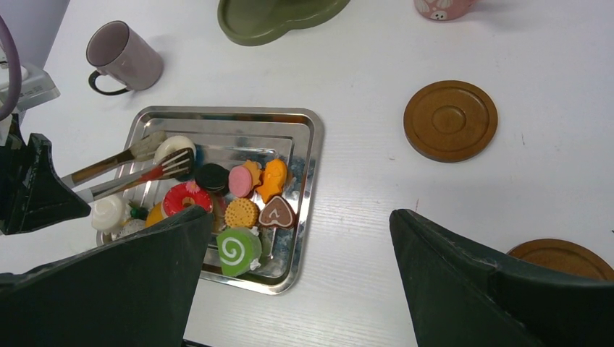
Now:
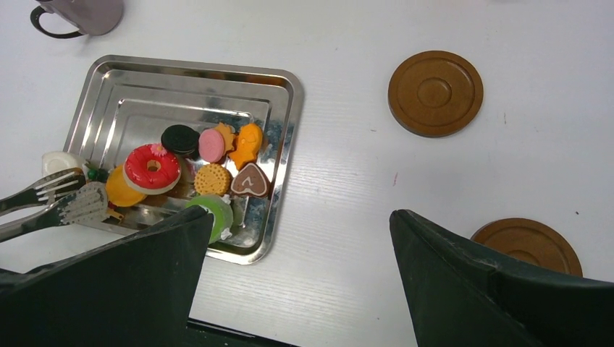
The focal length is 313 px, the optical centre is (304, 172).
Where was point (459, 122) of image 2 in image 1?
[476, 146]
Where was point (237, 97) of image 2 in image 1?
[262, 135]
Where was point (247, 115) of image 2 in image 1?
[272, 151]
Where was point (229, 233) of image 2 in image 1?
[258, 264]
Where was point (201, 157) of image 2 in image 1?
[231, 192]
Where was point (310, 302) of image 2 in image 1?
[340, 332]
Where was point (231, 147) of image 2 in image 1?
[258, 182]
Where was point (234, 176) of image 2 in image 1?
[261, 209]
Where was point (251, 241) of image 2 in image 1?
[279, 272]
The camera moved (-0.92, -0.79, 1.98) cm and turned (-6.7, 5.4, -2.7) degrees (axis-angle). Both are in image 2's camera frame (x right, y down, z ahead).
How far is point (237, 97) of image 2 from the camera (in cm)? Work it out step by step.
In image 1: (262, 135)
Lens distortion: small
Corrected for the turn = (262, 135) rotated by (6.7, -5.4, 2.7) degrees = (233, 93)
Shift in x = 233 − 237 = -4 px, too small to triangulate
Depth ≈ 43.4 cm
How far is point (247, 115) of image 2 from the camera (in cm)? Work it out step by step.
In image 1: (272, 151)
Lens distortion: small
Corrected for the turn = (272, 151) rotated by (6.7, -5.4, 2.7) degrees = (243, 111)
Shift in x = 243 − 247 = -4 px, too small to triangulate
Depth ≈ 42.6 cm
